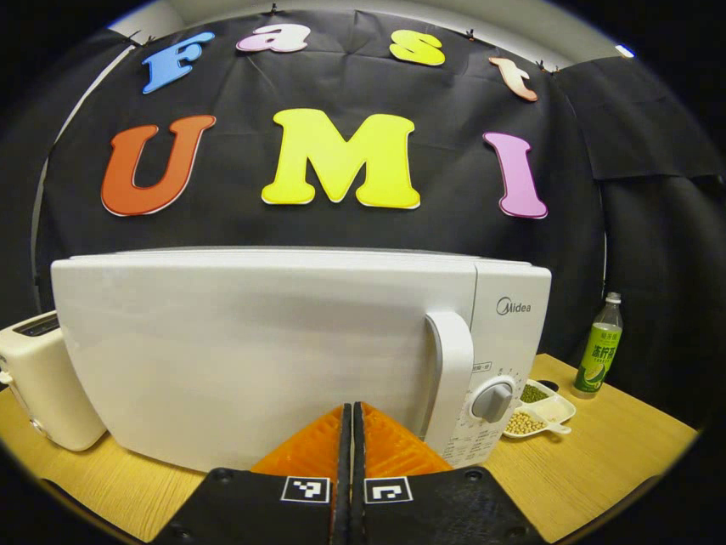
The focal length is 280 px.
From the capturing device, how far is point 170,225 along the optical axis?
0.492 m

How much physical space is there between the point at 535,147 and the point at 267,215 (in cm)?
81.0

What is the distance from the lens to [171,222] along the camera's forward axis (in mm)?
493

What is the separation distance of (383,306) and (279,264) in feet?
0.207

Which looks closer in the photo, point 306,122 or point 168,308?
point 168,308

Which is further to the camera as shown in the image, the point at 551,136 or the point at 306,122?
the point at 551,136

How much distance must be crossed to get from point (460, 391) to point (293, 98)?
755 millimetres

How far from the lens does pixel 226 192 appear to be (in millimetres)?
522

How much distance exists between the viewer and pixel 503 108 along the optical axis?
0.631 m

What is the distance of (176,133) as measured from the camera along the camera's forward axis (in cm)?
47.7

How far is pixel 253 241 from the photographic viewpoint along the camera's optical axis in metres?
0.539

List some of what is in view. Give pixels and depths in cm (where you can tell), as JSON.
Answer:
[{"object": "cream toaster", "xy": [42, 379]}, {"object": "white microwave", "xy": [258, 354], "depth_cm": 14.4}]

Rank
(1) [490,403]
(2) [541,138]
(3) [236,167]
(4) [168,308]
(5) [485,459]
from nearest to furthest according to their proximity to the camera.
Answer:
(4) [168,308]
(1) [490,403]
(5) [485,459]
(3) [236,167]
(2) [541,138]

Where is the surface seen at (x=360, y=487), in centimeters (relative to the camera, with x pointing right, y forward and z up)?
(0.0, 6.0, -7.7)

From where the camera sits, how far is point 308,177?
0.562m

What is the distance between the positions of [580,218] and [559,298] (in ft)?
1.053

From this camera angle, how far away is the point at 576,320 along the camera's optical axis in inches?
27.21

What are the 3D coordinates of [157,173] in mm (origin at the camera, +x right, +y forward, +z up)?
(-489, 473, 281)
